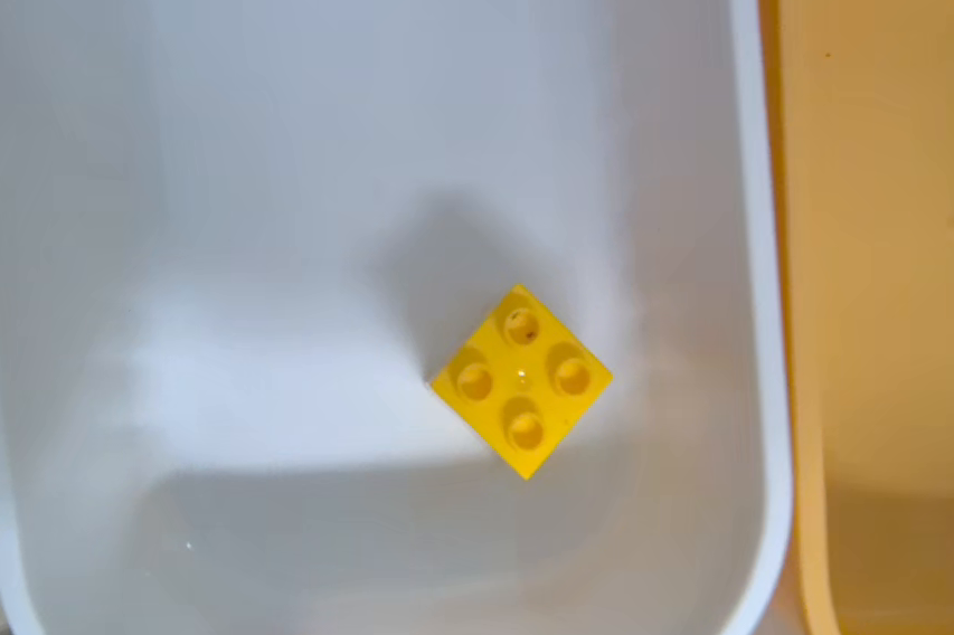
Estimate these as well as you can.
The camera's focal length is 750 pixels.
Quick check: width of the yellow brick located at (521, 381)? about 3.2 cm
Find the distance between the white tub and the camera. about 21.1 cm
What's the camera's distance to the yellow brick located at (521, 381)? about 17.9 cm
